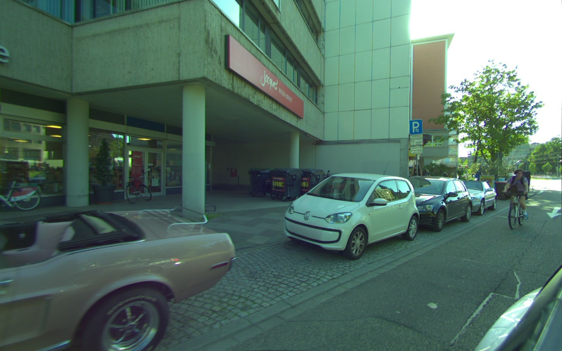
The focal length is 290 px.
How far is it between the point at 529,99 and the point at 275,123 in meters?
31.9

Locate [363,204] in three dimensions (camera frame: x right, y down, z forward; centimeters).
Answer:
(157, 56, 530)

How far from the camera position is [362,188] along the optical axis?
22.1ft

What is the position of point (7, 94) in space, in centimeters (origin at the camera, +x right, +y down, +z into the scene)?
(-783, -218, 842)

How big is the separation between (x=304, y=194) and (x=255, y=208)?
4202mm

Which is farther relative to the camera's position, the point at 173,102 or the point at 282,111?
the point at 282,111

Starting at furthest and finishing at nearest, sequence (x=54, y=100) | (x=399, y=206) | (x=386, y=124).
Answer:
1. (x=386, y=124)
2. (x=54, y=100)
3. (x=399, y=206)

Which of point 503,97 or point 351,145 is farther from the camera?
point 503,97

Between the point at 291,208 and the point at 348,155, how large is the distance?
49.9 feet

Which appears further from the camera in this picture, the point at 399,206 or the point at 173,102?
the point at 173,102

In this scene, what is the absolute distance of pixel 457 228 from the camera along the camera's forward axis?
8.24 m

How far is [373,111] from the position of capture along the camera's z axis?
19.8m

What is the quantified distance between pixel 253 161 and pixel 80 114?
14.8 m

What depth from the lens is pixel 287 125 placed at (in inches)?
579

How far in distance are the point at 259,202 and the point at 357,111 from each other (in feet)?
38.5

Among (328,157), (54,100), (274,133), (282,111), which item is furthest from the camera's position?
(328,157)

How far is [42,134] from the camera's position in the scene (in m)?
9.33

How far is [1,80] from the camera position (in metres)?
7.78

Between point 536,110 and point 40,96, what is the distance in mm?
40471

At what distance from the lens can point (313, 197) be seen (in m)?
5.82

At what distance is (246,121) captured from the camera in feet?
45.1

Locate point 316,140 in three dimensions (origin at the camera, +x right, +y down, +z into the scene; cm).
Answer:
(288, -223, 2151)

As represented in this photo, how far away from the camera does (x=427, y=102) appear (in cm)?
4683
